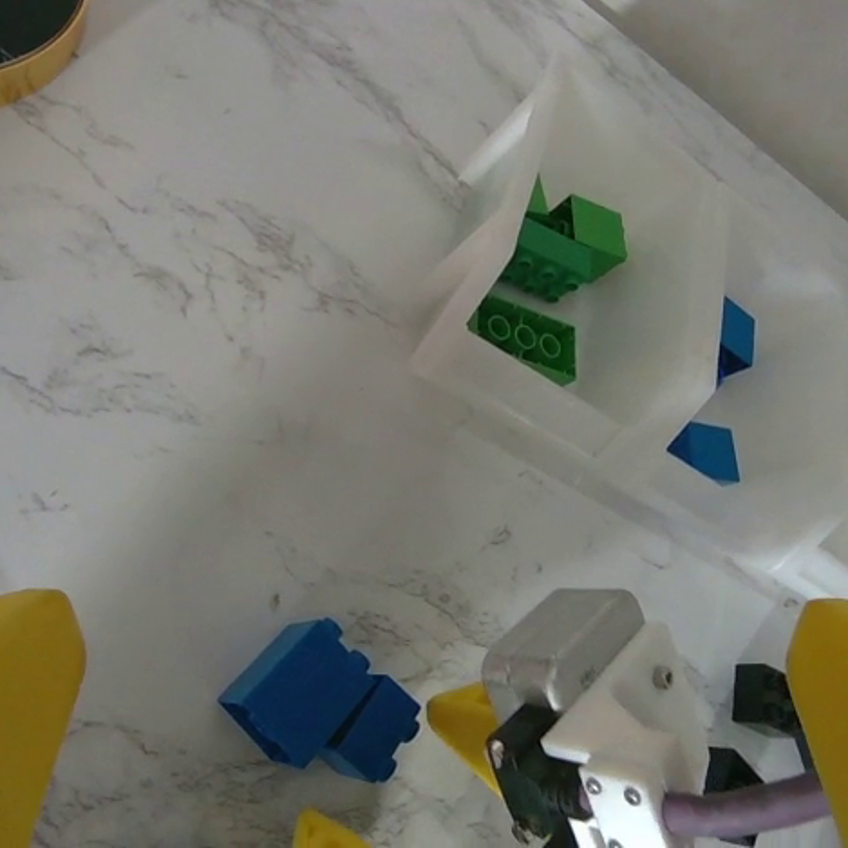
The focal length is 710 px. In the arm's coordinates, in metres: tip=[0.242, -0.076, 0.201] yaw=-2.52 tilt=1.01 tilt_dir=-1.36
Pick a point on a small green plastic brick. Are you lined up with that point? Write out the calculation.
Small green plastic brick: pixel (532, 337)
Where the gripper would land if it went straight down: (142, 661)
Error right in the image: about 0.161 m
Error up in the image: about 0.161 m
Image right, in the arm's axes = (cos(yaw), sin(yaw)) = (cos(-2.52), sin(-2.52)) = (-0.813, -0.582)
Image up, in the arm's axes = (-sin(yaw), cos(yaw)) = (0.582, -0.813)
Move = error right * image right + error up * image up = 0.161 * (-0.813, -0.582) + 0.161 * (0.582, -0.813) = (-0.037, -0.225) m
Goal = tip + move = (0.242, -0.076) + (-0.037, -0.225) = (0.205, -0.301) m
Distance to move = sqrt((-0.037)^2 + (-0.225)^2) = 0.228 m
Lined up (within 0.02 m)? 0.228 >= 0.02, so no
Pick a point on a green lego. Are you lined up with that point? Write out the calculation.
Green lego: pixel (581, 219)
Where the gripper would land if it went straight down: (142, 661)
Error right in the image: about 0.191 m
Error up in the image: about 0.239 m
Image right, in the arm's axes = (cos(yaw), sin(yaw)) = (cos(-2.52), sin(-2.52)) = (-0.813, -0.582)
Image up, in the arm's axes = (-sin(yaw), cos(yaw)) = (0.582, -0.813)
Move = error right * image right + error up * image up = 0.191 * (-0.813, -0.582) + 0.239 * (0.582, -0.813) = (-0.016, -0.305) m
Goal = tip + move = (0.242, -0.076) + (-0.016, -0.305) = (0.226, -0.381) m
Distance to move = sqrt((-0.016)^2 + (-0.305)^2) = 0.305 m
Lined up (within 0.02 m)? 0.305 >= 0.02, so no
